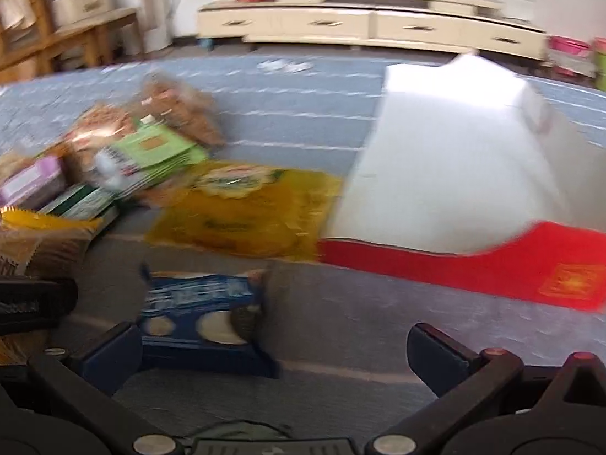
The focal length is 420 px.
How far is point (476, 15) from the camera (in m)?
2.18
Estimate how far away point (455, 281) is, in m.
0.19
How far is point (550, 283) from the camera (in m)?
0.17
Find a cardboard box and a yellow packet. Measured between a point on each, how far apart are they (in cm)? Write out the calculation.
Cardboard box: at (475, 187), depth: about 25.9 cm
Yellow packet: at (233, 208), depth: about 20.1 cm
Gap across the image: about 15.4 cm
Depth gap = 25.9 - 20.1 = 5.8 cm
Distance = sqrt(gap across the image^2 + depth gap^2) = sqrt(15.4^2 + 5.8^2) = 16.5 cm
